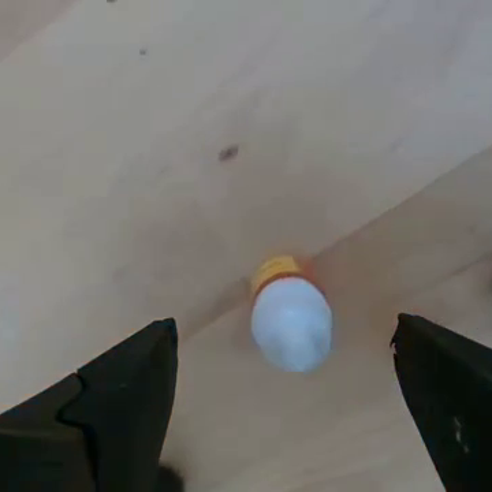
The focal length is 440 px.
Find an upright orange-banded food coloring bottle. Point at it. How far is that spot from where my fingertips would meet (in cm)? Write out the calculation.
Where the fingertips would meet: pixel (282, 327), depth ≈ 11.0 cm
Upright orange-banded food coloring bottle: pixel (287, 317), depth ≈ 8.6 cm
Ahead = object depth − fingertip depth = 8.6 − 11.0 = -2.4 cm
Right of the fingertips ≈ -0.1 cm
Down from the fingertips ≈ -0.6 cm
Straight-line distance = √(ahead² + right² + down²) = √((-2.4)² + (-0.1)² + (-0.6)²) = 2.5 cm
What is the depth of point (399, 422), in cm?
13.1
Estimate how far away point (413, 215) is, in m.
0.12
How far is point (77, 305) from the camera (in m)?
0.13
